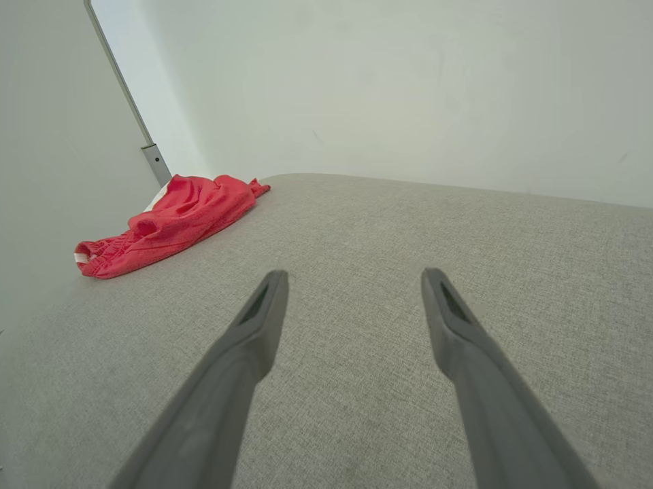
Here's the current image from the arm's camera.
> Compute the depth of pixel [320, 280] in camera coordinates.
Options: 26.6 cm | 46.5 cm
26.6 cm
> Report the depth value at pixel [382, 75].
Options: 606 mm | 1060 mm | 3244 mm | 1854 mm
606 mm
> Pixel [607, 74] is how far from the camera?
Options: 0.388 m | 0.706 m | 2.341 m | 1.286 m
0.388 m
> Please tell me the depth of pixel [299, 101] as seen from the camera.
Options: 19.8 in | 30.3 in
30.3 in
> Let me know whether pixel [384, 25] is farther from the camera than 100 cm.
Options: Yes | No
No
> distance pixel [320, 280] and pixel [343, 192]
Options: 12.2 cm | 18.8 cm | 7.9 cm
18.8 cm
